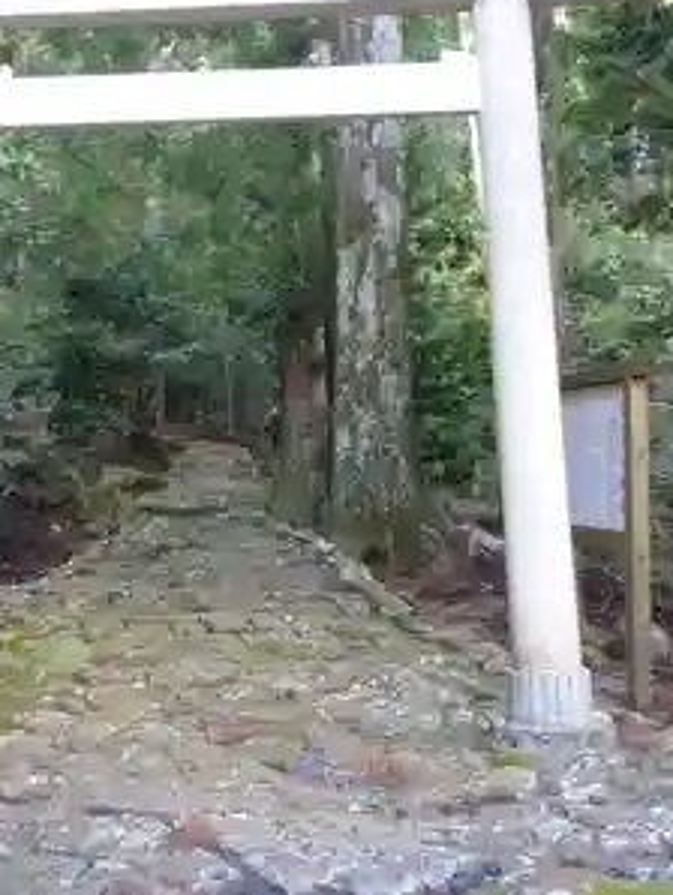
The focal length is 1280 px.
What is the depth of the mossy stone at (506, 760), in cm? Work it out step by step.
Edges: (486, 758), (530, 758)
Physical size ≈ 16.6 cm
Apparent size = 530 - 486 = 44 px
Depth = focal length * physical size / apparent size = 1280 * 16.6 / 44 = 482.9 cm
